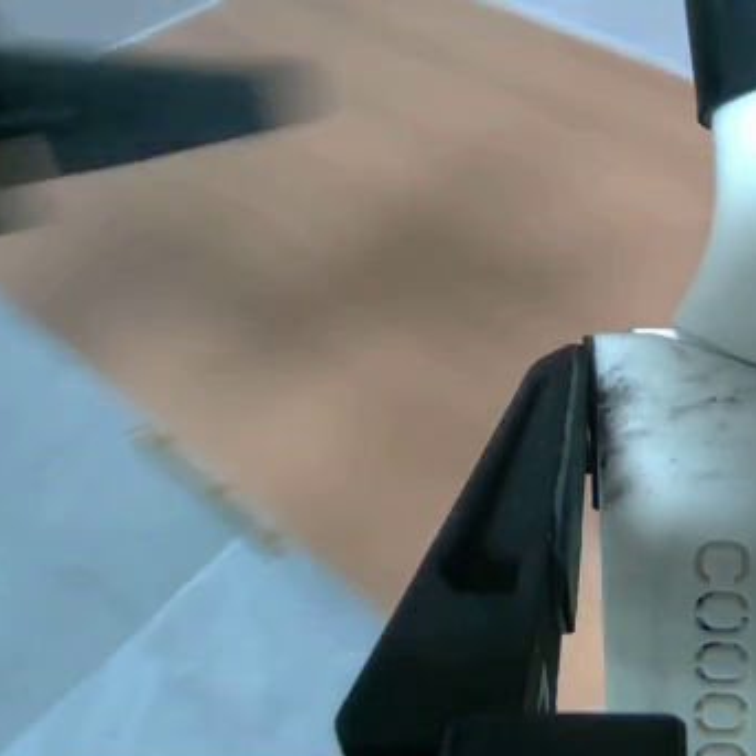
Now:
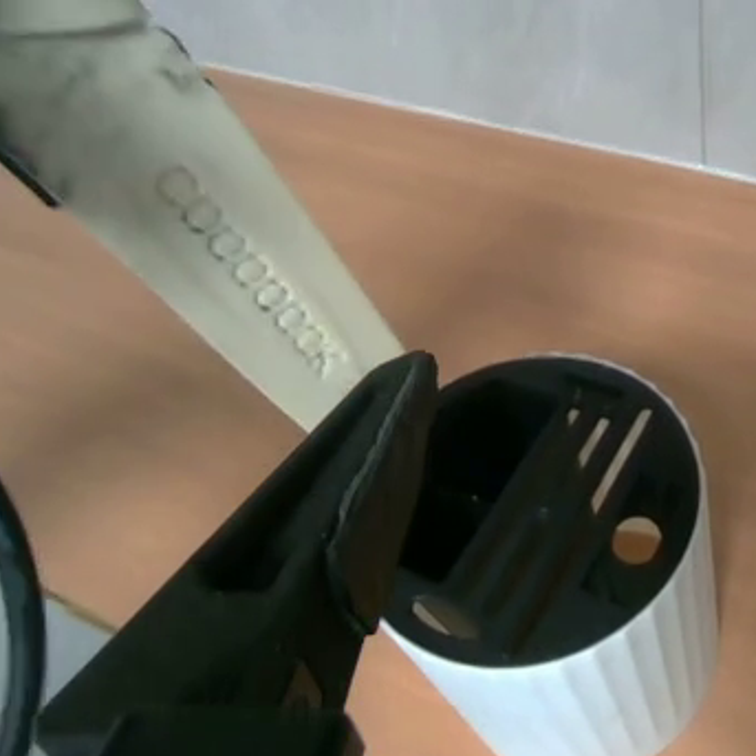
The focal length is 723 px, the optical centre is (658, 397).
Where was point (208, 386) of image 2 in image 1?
[358, 286]
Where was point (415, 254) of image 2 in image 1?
[574, 186]
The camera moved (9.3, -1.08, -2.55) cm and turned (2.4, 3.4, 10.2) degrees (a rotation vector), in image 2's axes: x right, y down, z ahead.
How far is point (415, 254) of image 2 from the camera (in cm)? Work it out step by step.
Same point in image 1: (574, 186)
Lens distortion: small
Corrected for the turn = (574, 186) rotated by (-2.4, -3.4, -10.2) degrees = (498, 238)
Parallax in x = 498 − 415 = 83 px
Pixels from centre = 498 − 658 = -160 px
Depth = (focal length × move right − pixels from centre × move ahead) ÷ parallax = (723 × 9.3 − (-160) × (-2.55)) ÷ 83 = (6723.9 − 408) ÷ 83 = 6315.9 ÷ 83 = 76.1 cm
